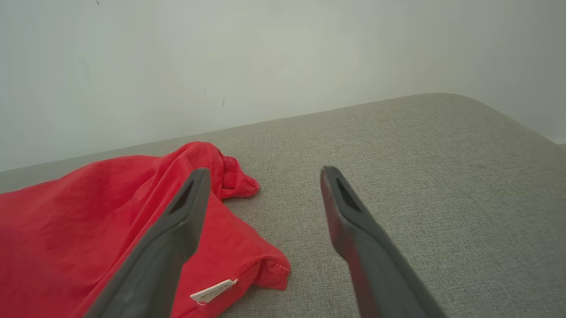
<question>If I drew a straight line from the point at x=199, y=296 to the point at x=320, y=219, how long would it be? Use centimetres. Format: JSON</question>
<answer>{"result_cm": 12.5}</answer>
<question>camera to the point at x=536, y=12 distance pls
Use centimetres. Format: JSON</question>
<answer>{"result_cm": 53.3}</answer>
<question>What's the camera's distance to the point at x=216, y=242? Use centimetres. Format: JSON</question>
<answer>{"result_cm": 21.8}</answer>
<question>How much more distant than the point at x=366, y=236 is the point at x=63, y=169? Use centimetres. Format: JSON</question>
<answer>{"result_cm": 35.9}</answer>
<question>Find the distance between the point at x=320, y=219 and the camera. Use centimetres. Format: JSON</question>
<answer>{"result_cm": 26.1}</answer>
<question>Camera-to-point at x=199, y=296 range? Use centimetres. Format: JSON</question>
<answer>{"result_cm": 18.0}</answer>
<question>Where along the depth axis is the point at x=415, y=217, counting from the camera? Use centimetres. Format: JSON</question>
<answer>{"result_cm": 24.8}</answer>
